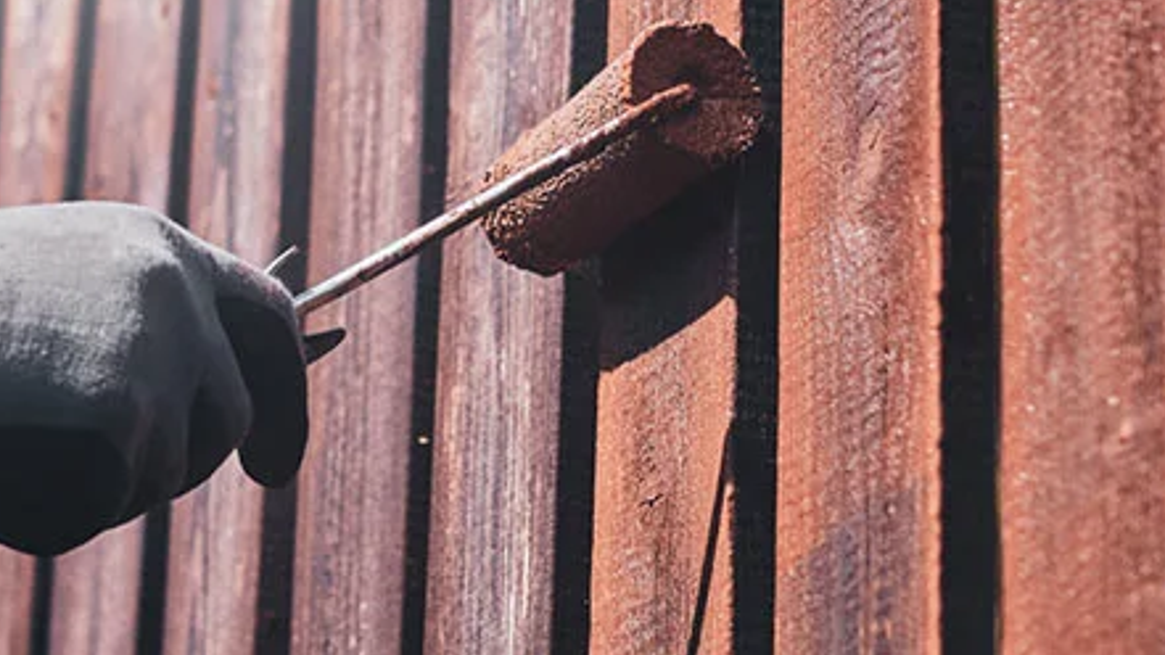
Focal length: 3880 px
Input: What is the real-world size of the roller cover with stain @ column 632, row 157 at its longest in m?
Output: About 0.1 metres.
